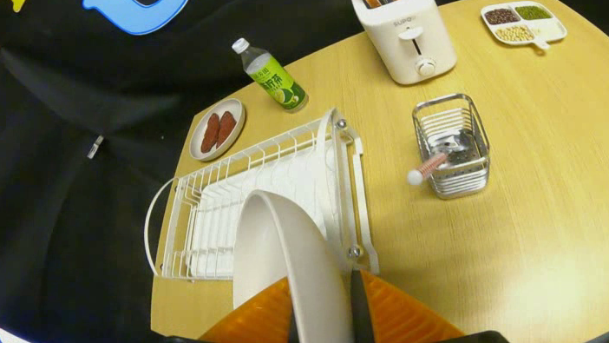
Q1. How far from the camera would you say the green bottle seen at column 273, row 76 is? No need to be exact.
A1. roughly 50 centimetres

Q2. Please estimate how far the white toaster seen at column 403, row 29 lies from the wooden table seen at column 552, row 202. No need to be exact.
A2. roughly 33 centimetres

Q3. The white toaster seen at column 403, row 29 is less than 78 centimetres from camera, true? True or false?
A3. true

Q4. depth from camera for the spot at pixel column 235, row 140
No need to be exact.
A4. roughly 66 centimetres

Q5. Estimate the camera's range to the spot at pixel column 131, row 9. No need to be exact.
A5. roughly 52 centimetres

Q6. Determine the distance from the green bottle seen at column 273, row 76 to the spot at pixel column 505, row 306. No need to be exact.
A6. roughly 54 centimetres

Q7. From this vantage point, how far off is the spot at pixel column 130, row 301? No need to be exact.
A7. roughly 77 centimetres

Q8. the spot at pixel column 505, row 306 or the spot at pixel column 453, row 80 nearer to camera
A8. the spot at pixel column 505, row 306

